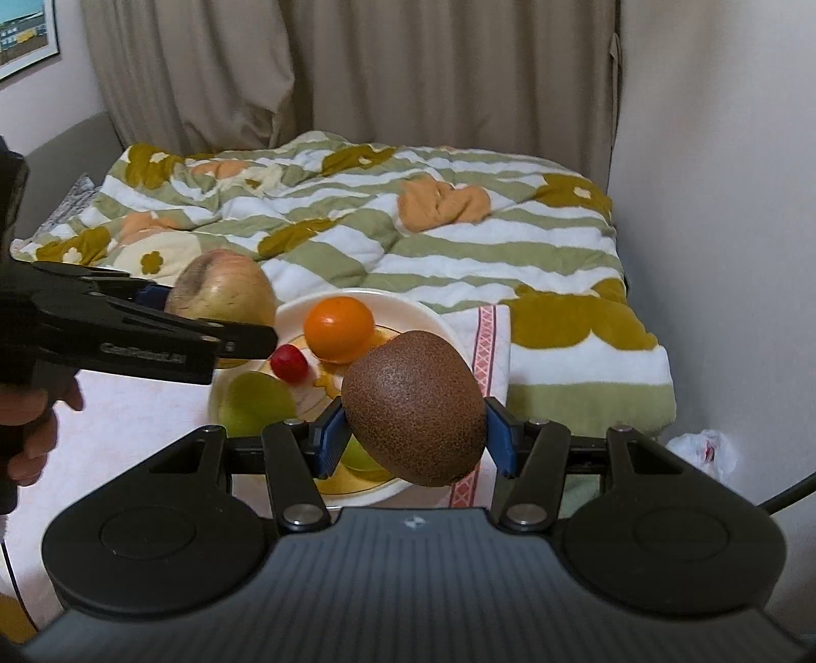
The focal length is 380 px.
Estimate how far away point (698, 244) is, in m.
0.593
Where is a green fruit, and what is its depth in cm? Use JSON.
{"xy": [256, 401], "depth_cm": 23.9}
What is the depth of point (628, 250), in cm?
97.5
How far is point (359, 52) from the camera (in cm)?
109.7
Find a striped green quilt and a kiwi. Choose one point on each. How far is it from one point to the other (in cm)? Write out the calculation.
Striped green quilt: pixel (312, 208), depth ≈ 89.9 cm
Kiwi: pixel (412, 397), depth ≈ 11.6 cm
Gap in the image plane ≈ 38.6 cm
Depth gap = 89.9 - 11.6 = 78.3 cm
Total distance = √(gap in the image plane² + depth gap²) = √(38.6² + 78.3²) = 87.3 cm
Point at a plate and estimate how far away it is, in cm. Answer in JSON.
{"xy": [398, 314], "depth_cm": 33.0}
